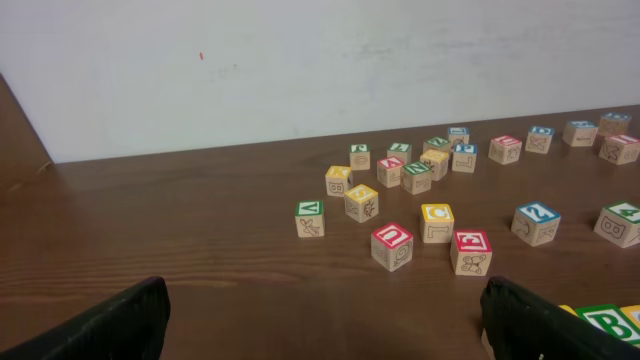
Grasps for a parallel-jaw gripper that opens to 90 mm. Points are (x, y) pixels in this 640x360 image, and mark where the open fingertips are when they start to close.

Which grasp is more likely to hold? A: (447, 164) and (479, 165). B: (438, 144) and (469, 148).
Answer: A

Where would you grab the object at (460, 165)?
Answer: [[445, 162], [482, 165]]

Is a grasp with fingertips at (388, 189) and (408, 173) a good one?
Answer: Yes

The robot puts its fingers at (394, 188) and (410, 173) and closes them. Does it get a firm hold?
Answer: Yes

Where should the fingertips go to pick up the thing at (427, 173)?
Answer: [[375, 174], [430, 190]]

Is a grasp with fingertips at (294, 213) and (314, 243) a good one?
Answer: Yes

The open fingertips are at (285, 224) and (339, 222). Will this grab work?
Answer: Yes

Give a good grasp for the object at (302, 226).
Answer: [[290, 226], [334, 223]]

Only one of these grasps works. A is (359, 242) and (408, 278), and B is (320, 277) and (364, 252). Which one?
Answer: A

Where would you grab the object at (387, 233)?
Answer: [[368, 239], [418, 268]]

